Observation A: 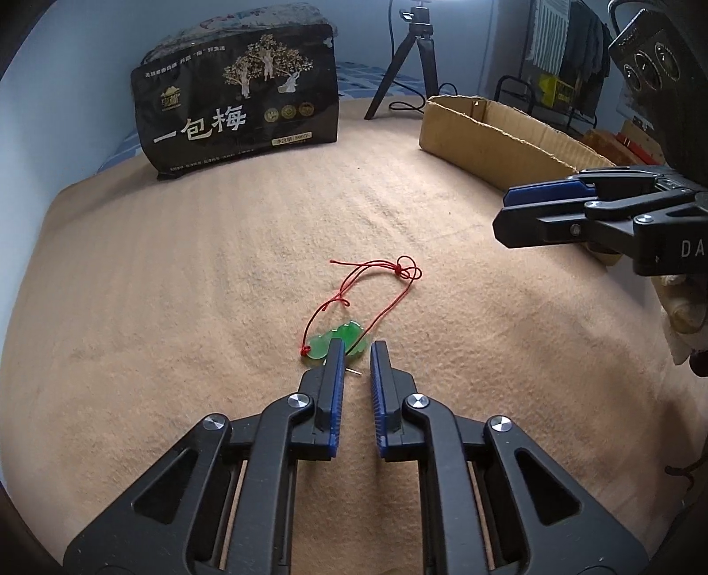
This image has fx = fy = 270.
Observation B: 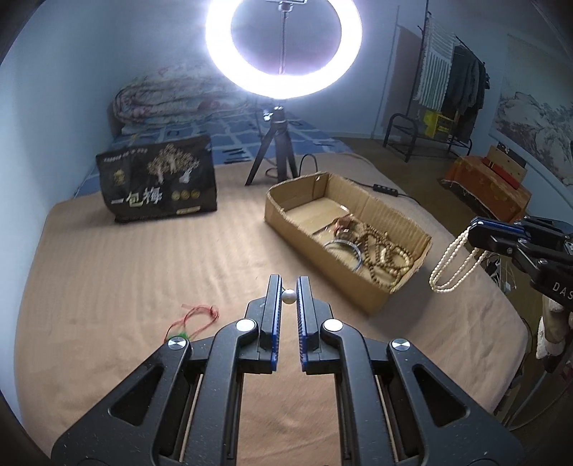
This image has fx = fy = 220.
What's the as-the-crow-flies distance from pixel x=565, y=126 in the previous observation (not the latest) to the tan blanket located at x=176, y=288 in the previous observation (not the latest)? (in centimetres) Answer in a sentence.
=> My estimate is 344.9 cm.
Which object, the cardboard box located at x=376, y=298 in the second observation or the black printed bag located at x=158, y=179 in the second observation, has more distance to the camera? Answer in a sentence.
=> The black printed bag sits farther back.
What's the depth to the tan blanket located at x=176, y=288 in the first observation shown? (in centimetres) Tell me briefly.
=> About 15.3 cm.
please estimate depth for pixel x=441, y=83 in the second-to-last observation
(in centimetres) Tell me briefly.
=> Looks like 152.0 cm.
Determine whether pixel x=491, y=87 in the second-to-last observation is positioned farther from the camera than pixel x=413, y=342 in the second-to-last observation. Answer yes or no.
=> yes
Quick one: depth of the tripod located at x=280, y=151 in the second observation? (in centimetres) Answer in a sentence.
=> That's 39.8 cm.
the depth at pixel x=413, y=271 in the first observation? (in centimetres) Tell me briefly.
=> Maybe 16.8 cm.
